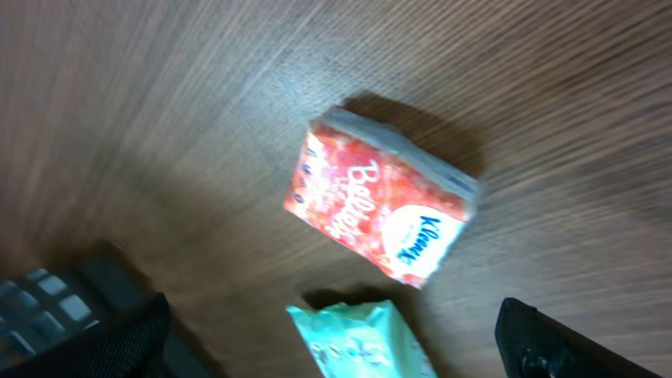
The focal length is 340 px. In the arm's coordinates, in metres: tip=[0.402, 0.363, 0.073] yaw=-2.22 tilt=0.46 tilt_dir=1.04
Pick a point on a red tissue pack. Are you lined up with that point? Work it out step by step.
Red tissue pack: at (380, 205)
Where the gripper would land: (392, 219)
Gap right in the image ≈ -0.005 m
Gap up in the image ≈ 0.005 m
Image right, in the arm's axes = (cos(yaw), sin(yaw)) = (cos(-2.22), sin(-2.22)) = (-0.605, -0.797)
Image up, in the arm's axes = (-sin(yaw), cos(yaw)) = (0.797, -0.605)
Move = gap right · image right + gap up · image up = -0.005 · (-0.605, -0.797) + 0.005 · (0.797, -0.605) = (0.007, 0.001) m
Target = tip + move = (0.402, 0.363) + (0.007, 0.001) = (0.409, 0.364) m
Length of the move = √(0.007² + 0.001²) = 0.007 m
Lined up (within 0.02 m)? 0.007 < 0.02, so yes
